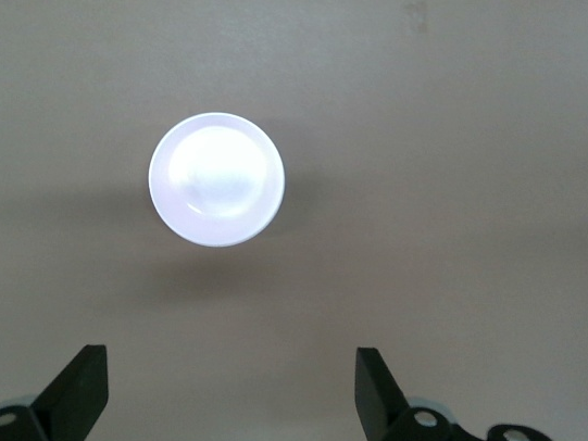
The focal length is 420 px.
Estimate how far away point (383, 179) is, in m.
0.43
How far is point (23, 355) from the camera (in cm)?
43.5
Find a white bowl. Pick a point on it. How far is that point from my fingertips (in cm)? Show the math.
Where the fingertips would meet: at (233, 355), depth ~ 16.4 cm
White bowl: at (216, 175), depth ~ 41.0 cm
Ahead = object depth - fingertip depth = 41.0 - 16.4 = 24.6 cm
Right of the fingertips ~ -3.1 cm
Down from the fingertips ~ -8.2 cm
Distance = sqrt(ahead**2 + right**2 + down**2) = sqrt(24.6**2 + (-3.1)**2 + (-8.2)**2) = 26.1 cm
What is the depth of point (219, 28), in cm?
38.2
